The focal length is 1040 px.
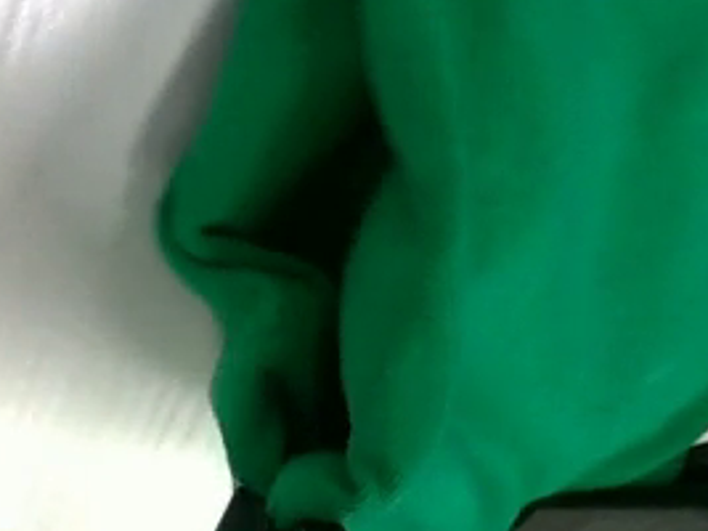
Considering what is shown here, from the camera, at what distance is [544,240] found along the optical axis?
0.552 feet

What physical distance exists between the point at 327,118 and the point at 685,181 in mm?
68

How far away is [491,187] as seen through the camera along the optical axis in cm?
15.9

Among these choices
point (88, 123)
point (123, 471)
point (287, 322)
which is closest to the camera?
point (88, 123)

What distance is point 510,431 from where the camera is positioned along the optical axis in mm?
196

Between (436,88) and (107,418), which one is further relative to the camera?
(107,418)

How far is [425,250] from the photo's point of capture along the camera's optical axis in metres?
0.153

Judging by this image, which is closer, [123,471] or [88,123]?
[88,123]

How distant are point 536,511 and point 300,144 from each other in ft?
0.373

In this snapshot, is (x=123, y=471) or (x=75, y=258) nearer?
(x=75, y=258)

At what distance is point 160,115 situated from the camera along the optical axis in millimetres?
139

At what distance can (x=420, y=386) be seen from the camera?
0.495 ft

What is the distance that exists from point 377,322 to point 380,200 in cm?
1.8

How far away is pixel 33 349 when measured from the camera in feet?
0.500

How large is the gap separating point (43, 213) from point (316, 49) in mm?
43

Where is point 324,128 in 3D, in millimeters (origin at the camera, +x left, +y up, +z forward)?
(4, 19, 154)

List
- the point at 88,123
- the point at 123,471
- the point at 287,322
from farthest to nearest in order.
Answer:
the point at 123,471, the point at 287,322, the point at 88,123

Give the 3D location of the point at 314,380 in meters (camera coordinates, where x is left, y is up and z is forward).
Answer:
(0.006, -0.018, 0.157)

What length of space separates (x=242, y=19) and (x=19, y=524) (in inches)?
3.79

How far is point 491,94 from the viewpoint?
0.152 m

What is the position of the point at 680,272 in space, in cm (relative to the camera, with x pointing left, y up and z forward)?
(-5.9, -0.2, 19.4)

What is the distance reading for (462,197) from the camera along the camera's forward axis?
15.5 centimetres

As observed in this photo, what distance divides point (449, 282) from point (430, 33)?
35mm
